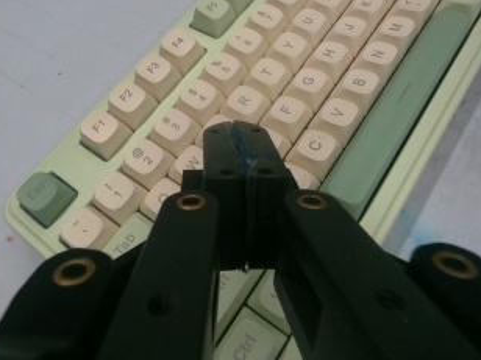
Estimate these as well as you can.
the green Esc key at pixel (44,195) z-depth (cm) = 14
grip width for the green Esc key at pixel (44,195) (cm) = 2
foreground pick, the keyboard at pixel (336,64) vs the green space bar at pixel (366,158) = green space bar
